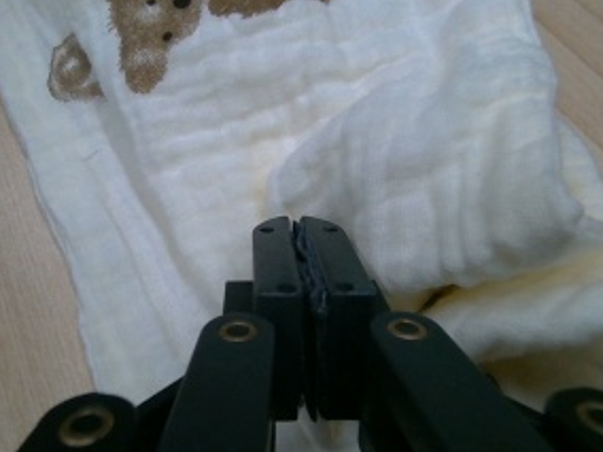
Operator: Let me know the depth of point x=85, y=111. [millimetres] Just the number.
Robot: 139
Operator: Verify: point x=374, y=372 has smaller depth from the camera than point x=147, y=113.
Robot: yes
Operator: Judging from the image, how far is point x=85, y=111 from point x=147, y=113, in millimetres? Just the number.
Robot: 23
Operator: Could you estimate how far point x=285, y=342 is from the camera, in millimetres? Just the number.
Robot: 72
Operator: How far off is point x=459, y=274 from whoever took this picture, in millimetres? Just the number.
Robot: 84
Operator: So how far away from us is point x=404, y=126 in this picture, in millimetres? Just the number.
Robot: 90
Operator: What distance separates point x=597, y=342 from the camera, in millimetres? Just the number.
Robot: 82
